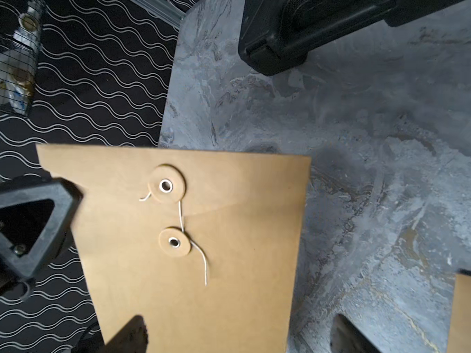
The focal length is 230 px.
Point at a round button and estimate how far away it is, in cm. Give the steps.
Location: (174, 241)
Edges: (162, 230), (186, 254)
Size in pixels = √((186 - 162)² + (254 - 230)²) = 34 px
True size ≈ 2.3 cm
Distance = focal length · true size / size in pixels = 230 · 2.3 / 34 = 15.6 cm
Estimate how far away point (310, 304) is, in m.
0.25
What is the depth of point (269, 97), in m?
0.34
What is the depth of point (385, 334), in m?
0.20
